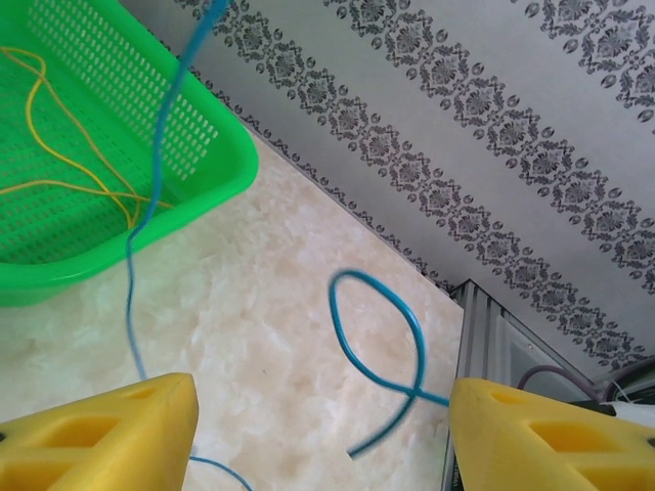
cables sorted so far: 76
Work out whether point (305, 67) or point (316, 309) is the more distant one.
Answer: point (305, 67)
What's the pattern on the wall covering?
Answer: Dark floral bands on light grey
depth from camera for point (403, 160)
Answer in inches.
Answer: Somewhere near 23.1 in.
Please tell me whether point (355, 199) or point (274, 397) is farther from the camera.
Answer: Point (355, 199), it's more distant.
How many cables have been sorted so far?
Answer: 76 cables
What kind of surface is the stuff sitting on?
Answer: It's a pale cream surface with a marbled look.
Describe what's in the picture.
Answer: Between two yellow gripper fingers, a pale marbled surface holds a green basket with yellow cords in it, with blue cords nearby and a grey metal-framed object at the right.
